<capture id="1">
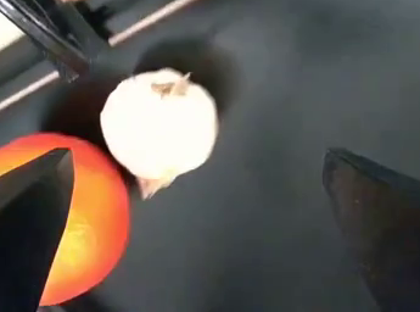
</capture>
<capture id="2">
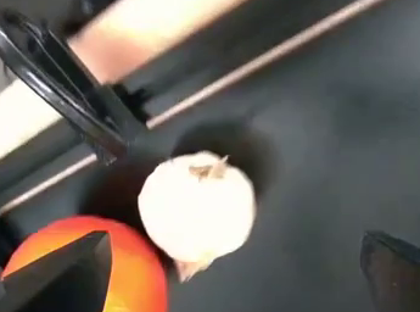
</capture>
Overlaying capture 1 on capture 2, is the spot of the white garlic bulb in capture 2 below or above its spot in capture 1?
below
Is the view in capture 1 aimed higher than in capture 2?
no
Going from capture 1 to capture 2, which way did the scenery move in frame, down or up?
down
